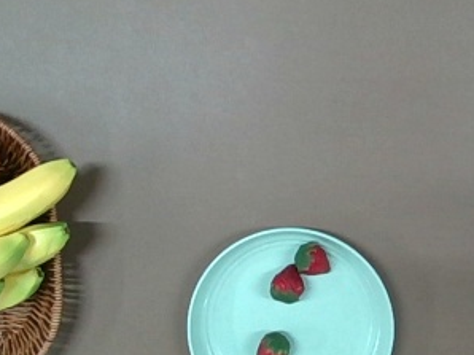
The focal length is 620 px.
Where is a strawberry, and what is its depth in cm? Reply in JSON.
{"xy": [287, 282], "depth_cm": 57.9}
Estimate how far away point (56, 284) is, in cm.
57.9
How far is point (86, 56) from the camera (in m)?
0.594
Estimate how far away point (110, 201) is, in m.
0.606
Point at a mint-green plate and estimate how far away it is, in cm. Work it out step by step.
Pixel: (341, 327)
Edge pixels: (188, 328), (393, 328)
Apparent span = 393 - 188 = 205 px
True span ~ 19.9 cm
Depth = focal length * true span / apparent span = 620 * 19.9 / 205 = 60.2 cm
